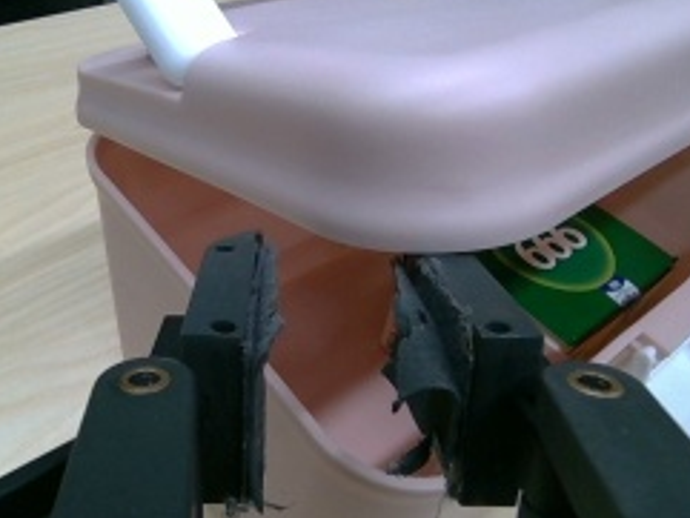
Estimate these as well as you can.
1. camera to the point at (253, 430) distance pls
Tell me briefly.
Looks like 0.077m.
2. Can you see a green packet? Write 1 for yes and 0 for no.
1
